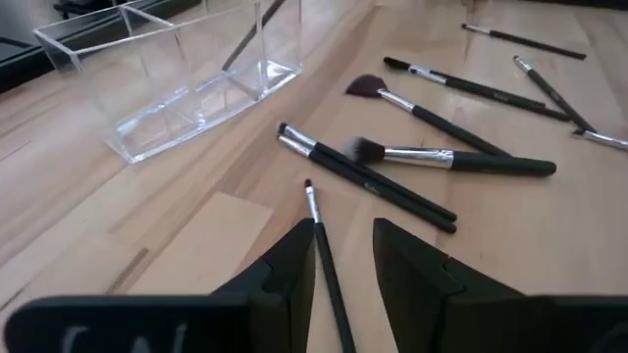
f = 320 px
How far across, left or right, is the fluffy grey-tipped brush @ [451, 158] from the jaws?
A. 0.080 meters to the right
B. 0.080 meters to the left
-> A.
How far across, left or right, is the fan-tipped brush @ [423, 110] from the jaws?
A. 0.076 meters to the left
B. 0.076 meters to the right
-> B.
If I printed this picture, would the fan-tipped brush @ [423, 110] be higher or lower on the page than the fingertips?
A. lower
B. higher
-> B.
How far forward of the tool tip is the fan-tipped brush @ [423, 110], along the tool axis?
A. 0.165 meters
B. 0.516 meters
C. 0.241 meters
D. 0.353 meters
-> A.
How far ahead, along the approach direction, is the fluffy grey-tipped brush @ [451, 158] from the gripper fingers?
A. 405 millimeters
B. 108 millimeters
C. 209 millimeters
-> B.
